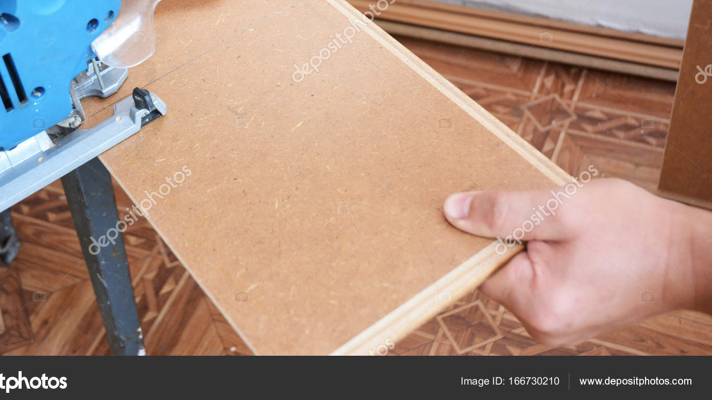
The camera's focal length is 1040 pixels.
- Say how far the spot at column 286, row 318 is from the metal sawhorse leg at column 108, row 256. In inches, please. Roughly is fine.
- The vector from the spot at column 286, row 318 to the metal sawhorse leg at column 108, row 256 has a length of 18 inches.
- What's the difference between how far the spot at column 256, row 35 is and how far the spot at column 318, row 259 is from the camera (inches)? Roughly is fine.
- Depth-wise, the spot at column 256, row 35 exceeds the spot at column 318, row 259 by 8 inches.
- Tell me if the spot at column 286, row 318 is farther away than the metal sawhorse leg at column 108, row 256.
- Nope
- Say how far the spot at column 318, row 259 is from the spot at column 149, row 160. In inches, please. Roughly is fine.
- Measured point to point, the spot at column 318, row 259 and the spot at column 149, row 160 are 8 inches apart.
